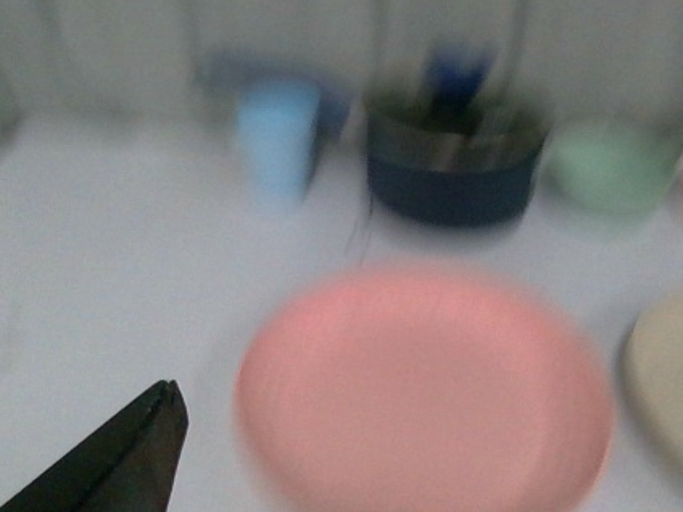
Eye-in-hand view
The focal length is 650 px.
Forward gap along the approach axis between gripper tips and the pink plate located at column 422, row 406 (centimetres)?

21.9

